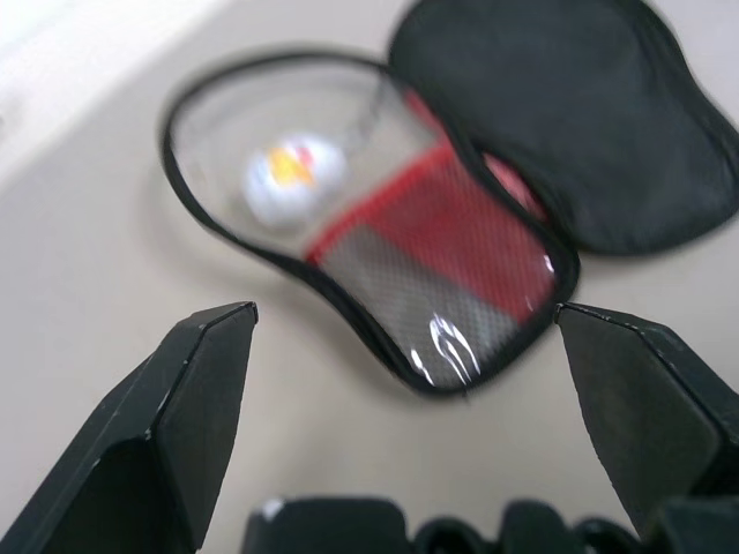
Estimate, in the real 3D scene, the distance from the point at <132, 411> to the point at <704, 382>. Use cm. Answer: 8.1 centimetres
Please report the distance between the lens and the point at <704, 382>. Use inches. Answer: 2.6 inches
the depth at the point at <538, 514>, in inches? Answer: 2.3 inches
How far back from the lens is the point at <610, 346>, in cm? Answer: 8.4 centimetres
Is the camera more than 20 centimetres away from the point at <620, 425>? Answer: No
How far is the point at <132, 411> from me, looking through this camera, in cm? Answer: 6.1 centimetres
